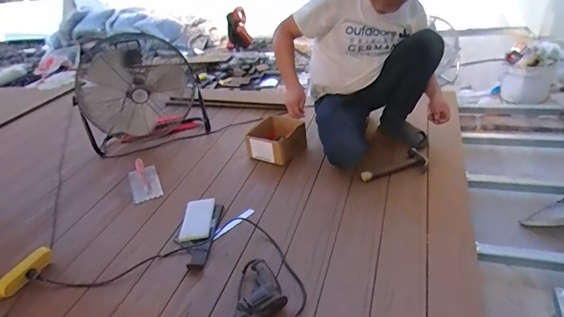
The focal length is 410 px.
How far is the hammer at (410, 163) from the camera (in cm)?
162.4
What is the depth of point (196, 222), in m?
1.492
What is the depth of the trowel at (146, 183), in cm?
177.6
